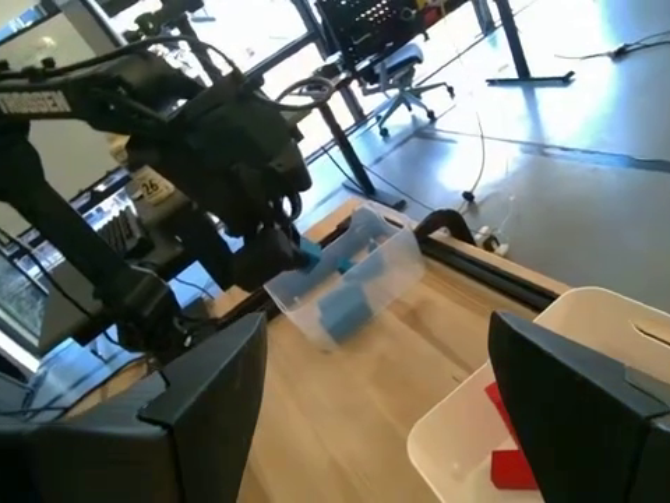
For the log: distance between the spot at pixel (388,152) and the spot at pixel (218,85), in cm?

319.9 cm.

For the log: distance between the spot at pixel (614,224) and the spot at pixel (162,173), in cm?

182.7 cm.

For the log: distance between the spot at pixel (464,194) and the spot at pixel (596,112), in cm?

85.8 cm.

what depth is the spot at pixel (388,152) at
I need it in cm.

350.2 cm.

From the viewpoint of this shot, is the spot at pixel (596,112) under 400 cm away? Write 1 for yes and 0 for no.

1

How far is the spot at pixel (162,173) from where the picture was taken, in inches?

17.5 in.

